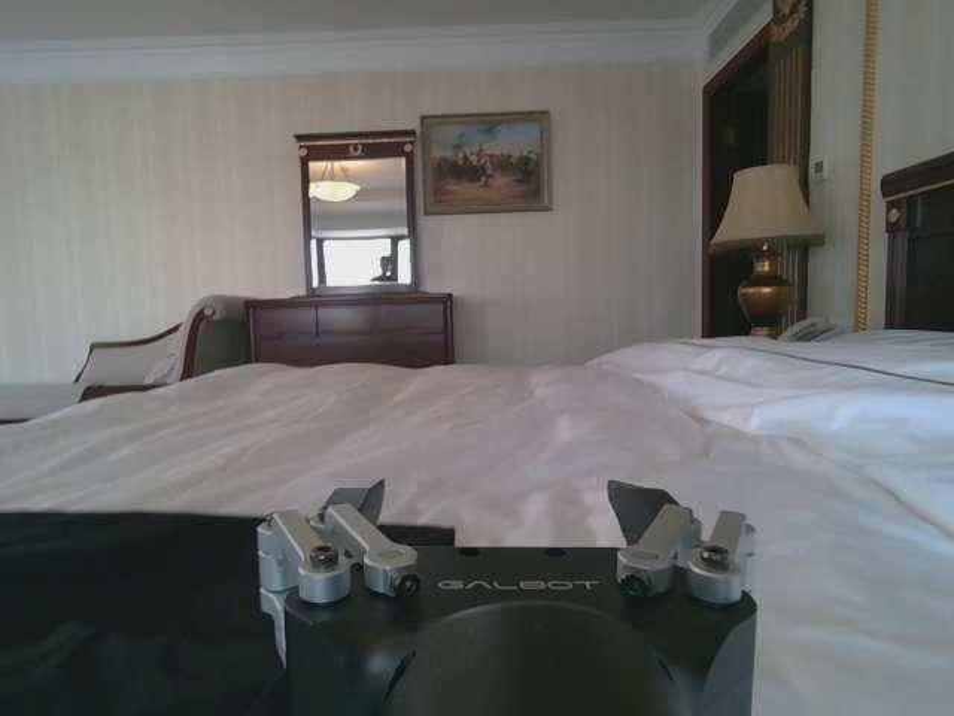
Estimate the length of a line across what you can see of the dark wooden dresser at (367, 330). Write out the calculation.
Real span: about 113.8 cm
Edges: (249, 330), (452, 330)
Span in pixels = 452 - 249 = 203 px
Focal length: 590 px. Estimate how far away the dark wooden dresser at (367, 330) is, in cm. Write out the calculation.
Distance from the camera = focal length * real span / span in pixels = 590 * 113.8 / 203 = 330.7 cm
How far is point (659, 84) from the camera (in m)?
3.61
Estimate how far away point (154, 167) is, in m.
3.67
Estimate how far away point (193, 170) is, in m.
3.67
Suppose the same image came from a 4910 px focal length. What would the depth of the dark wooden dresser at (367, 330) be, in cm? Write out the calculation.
Distance from the camera = focal length * real span / span in pixels = 4910 * 113.8 / 203 = 2752.5 cm
